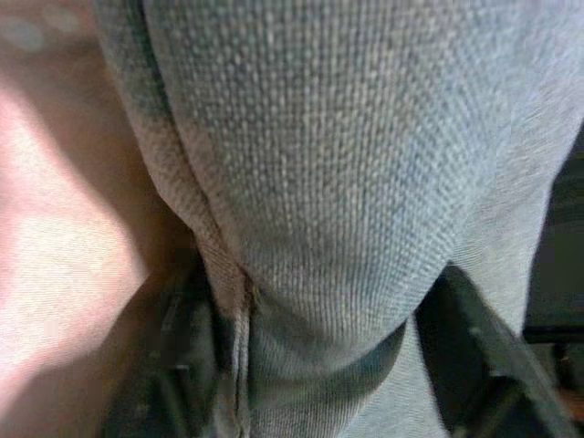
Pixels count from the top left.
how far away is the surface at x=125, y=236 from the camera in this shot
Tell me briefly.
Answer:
The range from the camera to the surface at x=125, y=236 is 0.082 metres.
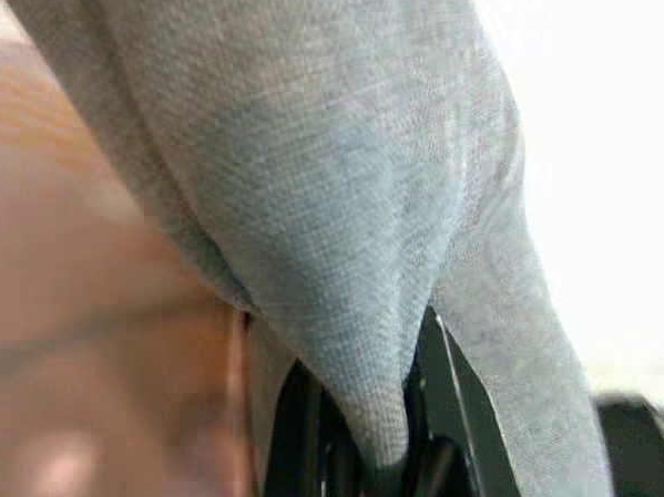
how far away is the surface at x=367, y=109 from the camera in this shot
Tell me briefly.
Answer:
The range from the camera to the surface at x=367, y=109 is 0.061 metres.
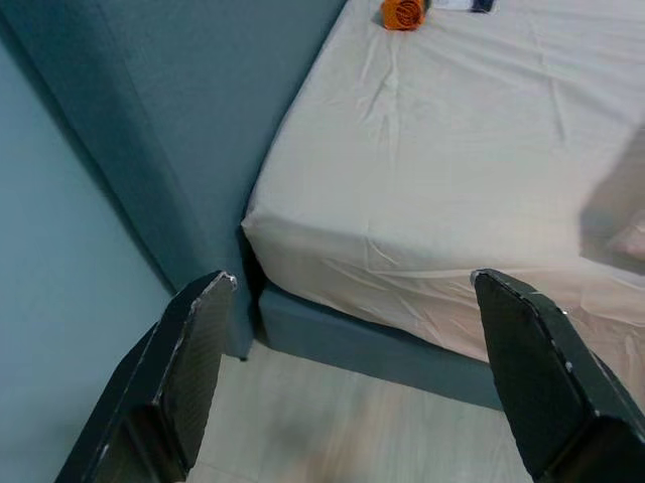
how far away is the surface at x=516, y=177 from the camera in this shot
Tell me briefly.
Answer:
The range from the camera to the surface at x=516, y=177 is 0.523 metres.
